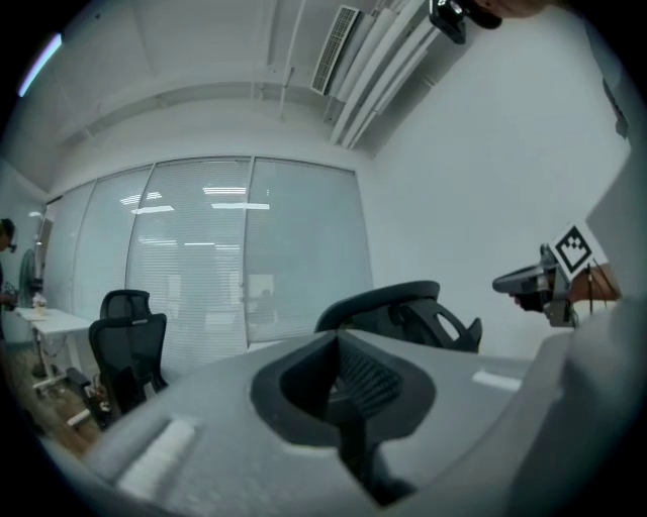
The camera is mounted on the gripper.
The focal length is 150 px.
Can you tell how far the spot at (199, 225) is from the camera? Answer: roughly 94.8 centimetres
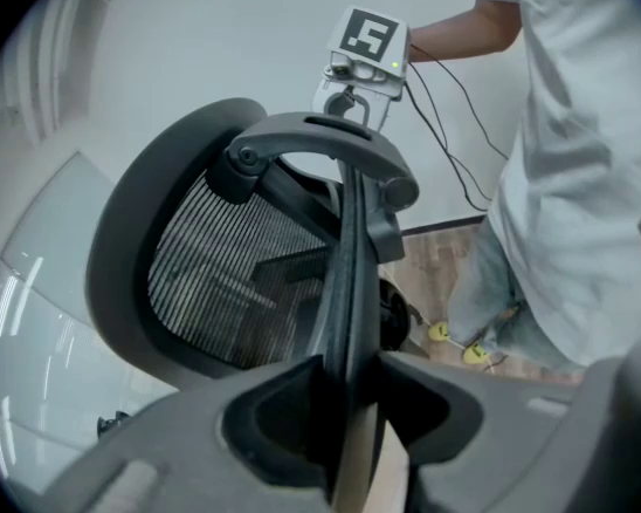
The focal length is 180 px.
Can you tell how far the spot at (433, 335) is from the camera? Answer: roughly 74.4 centimetres
